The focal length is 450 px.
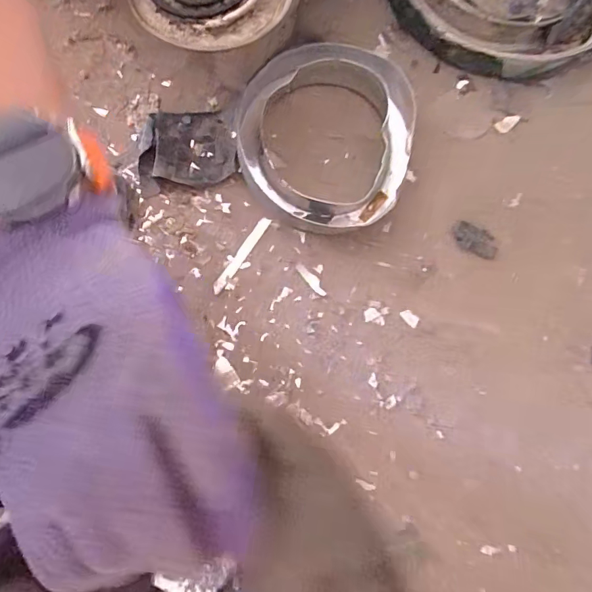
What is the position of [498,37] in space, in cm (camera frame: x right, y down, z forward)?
(24.3, -31.3, 54.1)

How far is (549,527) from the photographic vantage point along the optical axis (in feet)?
1.54

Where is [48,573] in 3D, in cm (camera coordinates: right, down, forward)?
(-7.2, 8.0, 13.1)

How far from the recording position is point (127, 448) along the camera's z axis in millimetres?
119

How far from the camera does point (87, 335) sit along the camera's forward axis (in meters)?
0.13

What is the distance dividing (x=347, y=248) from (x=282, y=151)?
13.5cm

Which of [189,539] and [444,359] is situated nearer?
[189,539]

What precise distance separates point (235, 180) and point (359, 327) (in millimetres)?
208

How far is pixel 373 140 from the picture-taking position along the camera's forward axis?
20.21 inches

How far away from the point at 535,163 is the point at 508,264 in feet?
0.42

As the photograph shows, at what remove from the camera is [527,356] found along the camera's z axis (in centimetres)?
49.6

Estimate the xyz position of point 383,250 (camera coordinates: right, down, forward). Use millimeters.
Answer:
(95, -51, 500)

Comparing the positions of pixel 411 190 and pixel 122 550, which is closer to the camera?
pixel 122 550

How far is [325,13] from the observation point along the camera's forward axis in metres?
0.49

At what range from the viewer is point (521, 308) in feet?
1.65

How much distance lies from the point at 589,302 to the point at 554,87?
0.26 meters

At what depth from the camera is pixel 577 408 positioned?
19.32 inches

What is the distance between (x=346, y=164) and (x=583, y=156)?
27.5 centimetres

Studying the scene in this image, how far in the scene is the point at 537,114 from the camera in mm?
543

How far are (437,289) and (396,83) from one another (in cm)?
23.2
